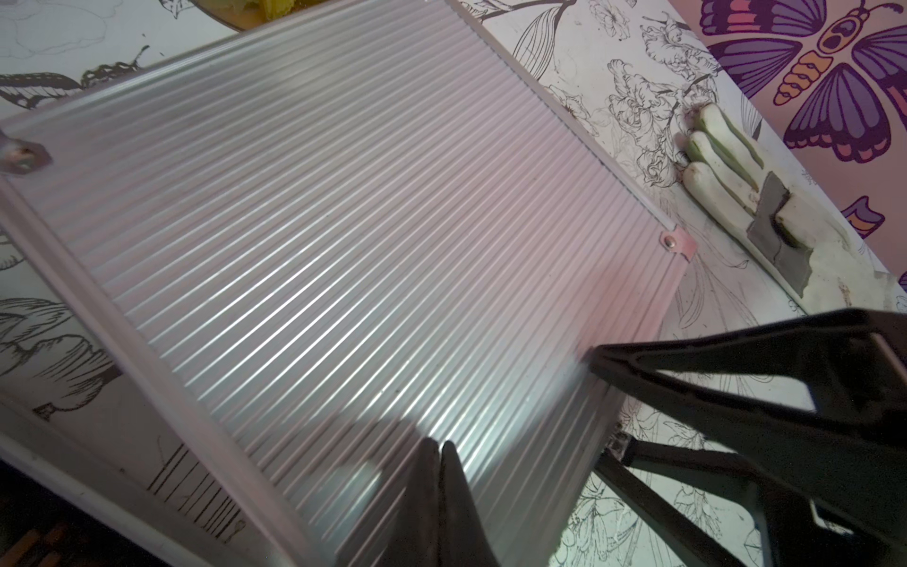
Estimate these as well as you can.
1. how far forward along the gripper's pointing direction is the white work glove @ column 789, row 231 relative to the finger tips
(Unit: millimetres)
It's 237 mm.
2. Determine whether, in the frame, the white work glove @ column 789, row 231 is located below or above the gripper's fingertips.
In the frame, the white work glove @ column 789, row 231 is above the gripper's fingertips.
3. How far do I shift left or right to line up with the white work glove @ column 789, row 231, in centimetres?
Probably 34.7 cm to the right.
